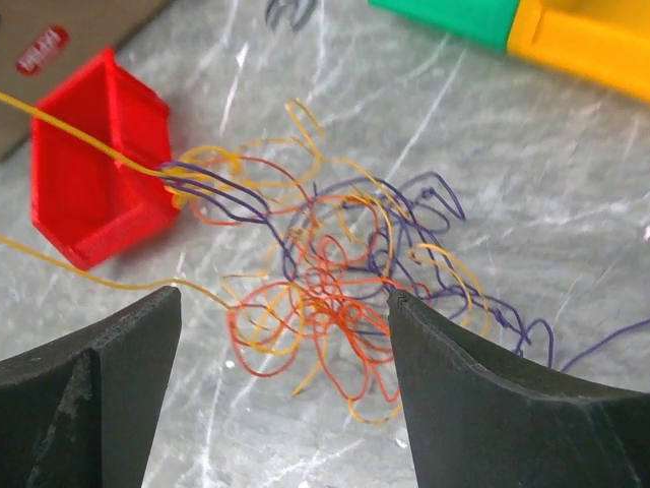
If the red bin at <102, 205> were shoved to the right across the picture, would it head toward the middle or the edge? The middle.
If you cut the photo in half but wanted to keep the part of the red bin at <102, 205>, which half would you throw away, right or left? Right.
